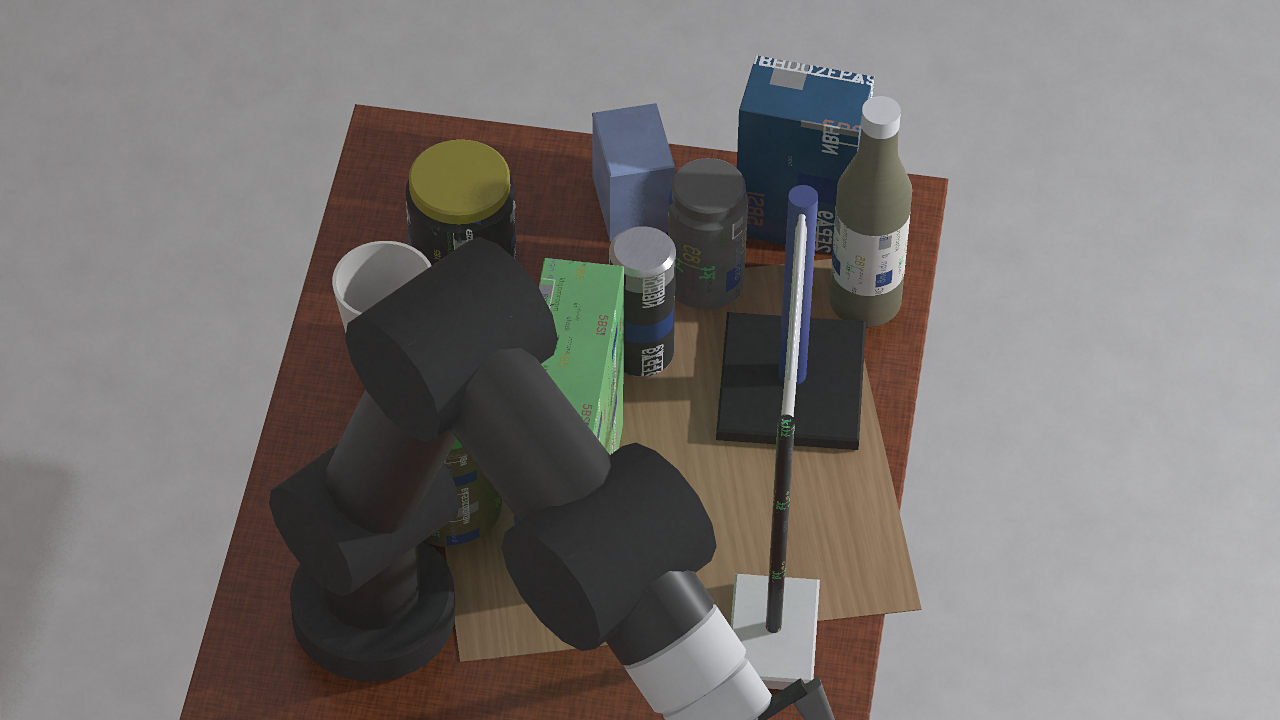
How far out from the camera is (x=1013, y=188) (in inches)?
159.33

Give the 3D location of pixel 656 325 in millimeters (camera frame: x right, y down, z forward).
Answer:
(13, -28, 2960)

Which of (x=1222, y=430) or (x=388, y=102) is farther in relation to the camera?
(x=388, y=102)

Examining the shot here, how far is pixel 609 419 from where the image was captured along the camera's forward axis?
2848 mm

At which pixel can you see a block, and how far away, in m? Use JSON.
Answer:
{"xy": [632, 168], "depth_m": 3.043}

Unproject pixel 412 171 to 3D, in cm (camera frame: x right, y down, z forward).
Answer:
(-18.5, -15.3, 301.4)

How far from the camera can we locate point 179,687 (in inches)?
143.07

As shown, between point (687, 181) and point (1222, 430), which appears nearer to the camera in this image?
point (687, 181)

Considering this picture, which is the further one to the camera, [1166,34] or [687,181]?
[1166,34]

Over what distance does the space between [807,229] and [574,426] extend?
46.8cm

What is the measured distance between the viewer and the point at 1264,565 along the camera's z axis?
3.734m

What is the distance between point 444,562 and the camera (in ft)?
9.371

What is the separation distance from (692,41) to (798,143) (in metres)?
1.197

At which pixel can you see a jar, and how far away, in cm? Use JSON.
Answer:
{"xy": [459, 199], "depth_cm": 299.6}

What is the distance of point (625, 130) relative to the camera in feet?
10.070

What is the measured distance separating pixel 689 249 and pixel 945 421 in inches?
35.74

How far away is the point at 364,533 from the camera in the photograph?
2697 mm

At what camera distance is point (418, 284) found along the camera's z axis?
2441 millimetres

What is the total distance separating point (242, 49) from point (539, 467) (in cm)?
184.7
